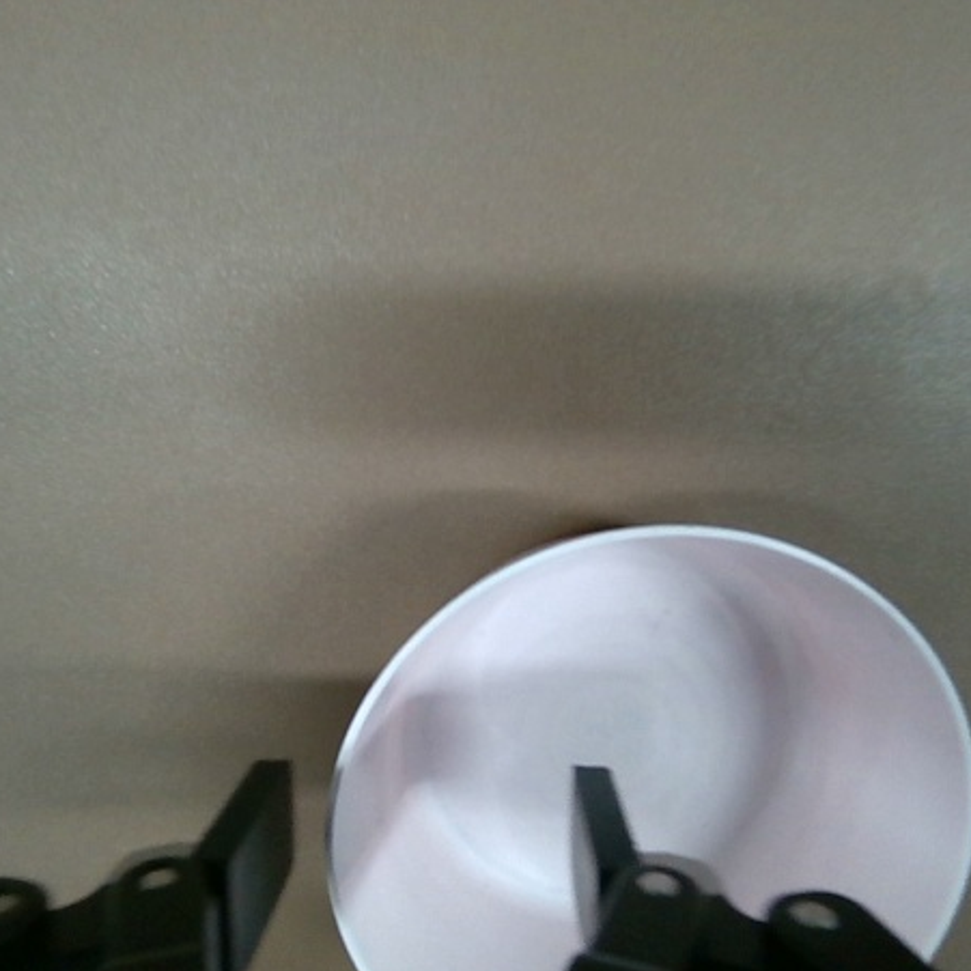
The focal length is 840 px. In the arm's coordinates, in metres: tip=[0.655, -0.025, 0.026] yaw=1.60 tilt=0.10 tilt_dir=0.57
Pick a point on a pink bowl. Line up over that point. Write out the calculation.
Pink bowl: at (713, 687)
Where the gripper would land: (431, 776)
Error right in the picture ≈ 0.065 m
Error up in the picture ≈ 0.019 m
Picture right, in the arm's axes = (cos(yaw), sin(yaw)) = (cos(1.60), sin(1.60)) = (-0.029, 1.000)
Picture up, in the arm's axes = (-sin(yaw), cos(yaw)) = (-1.000, -0.029)
Move = error right * picture right + error up * picture up = 0.065 * (-0.029, 1.000) + 0.019 * (-1.000, -0.029) = (-0.021, 0.064) m
Target = tip + move = (0.655, -0.025) + (-0.021, 0.064) = (0.634, 0.039) m
Distance to move = sqrt((-0.021)^2 + 0.064^2) = 0.067 m
Lined up before moving (within 0.02 m)? 0.067 >= 0.02, so no
